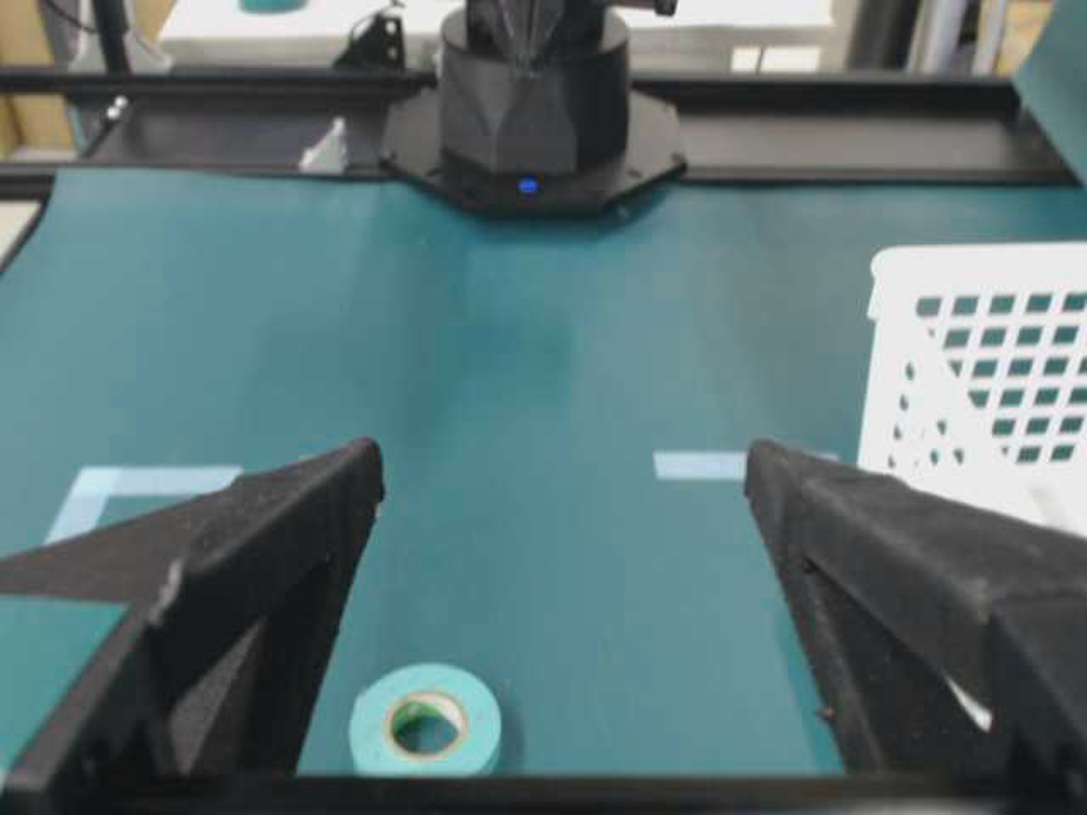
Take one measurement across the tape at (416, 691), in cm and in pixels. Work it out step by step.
Actual size ≈ 5.2 cm
Edge pixels: (352, 719), (500, 719)
Size in the image = 500 - 352 = 148 px
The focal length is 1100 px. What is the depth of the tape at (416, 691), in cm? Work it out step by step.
Depth = focal length * actual size / size in the image = 1100 * 5.2 / 148 = 38.6 cm
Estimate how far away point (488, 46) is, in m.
0.679
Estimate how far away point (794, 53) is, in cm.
109.9
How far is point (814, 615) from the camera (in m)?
0.131
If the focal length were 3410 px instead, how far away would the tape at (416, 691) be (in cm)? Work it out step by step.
Depth = focal length * actual size / size in the image = 3410 * 5.2 / 148 = 119.8 cm
